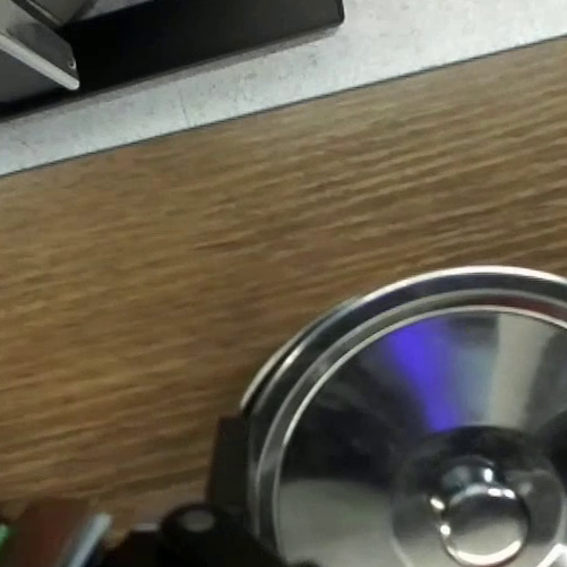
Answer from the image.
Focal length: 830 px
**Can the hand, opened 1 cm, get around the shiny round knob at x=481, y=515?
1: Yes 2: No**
2

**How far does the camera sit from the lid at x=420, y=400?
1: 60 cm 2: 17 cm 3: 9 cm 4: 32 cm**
2

